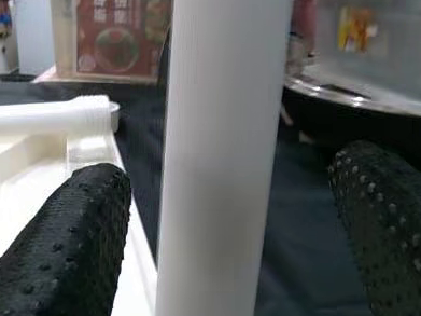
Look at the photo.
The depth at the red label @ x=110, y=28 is 82cm.
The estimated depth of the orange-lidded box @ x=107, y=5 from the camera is 80cm.
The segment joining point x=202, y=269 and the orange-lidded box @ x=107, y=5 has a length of 78cm.
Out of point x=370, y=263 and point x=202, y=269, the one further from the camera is point x=202, y=269.
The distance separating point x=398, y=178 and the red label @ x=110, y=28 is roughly 81cm.
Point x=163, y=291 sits 12cm from the camera.
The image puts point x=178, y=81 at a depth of 11cm.
